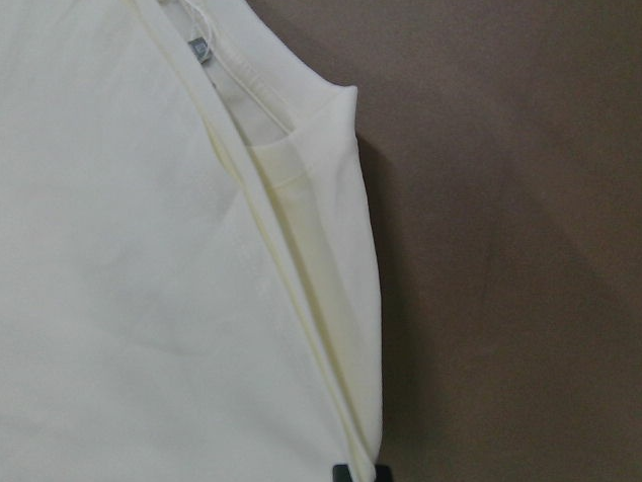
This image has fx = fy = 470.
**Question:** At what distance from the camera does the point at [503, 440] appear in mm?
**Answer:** 197

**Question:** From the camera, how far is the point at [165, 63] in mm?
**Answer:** 241

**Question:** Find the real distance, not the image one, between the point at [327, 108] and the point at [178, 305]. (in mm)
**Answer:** 124

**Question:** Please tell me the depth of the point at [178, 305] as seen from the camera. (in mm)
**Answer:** 241

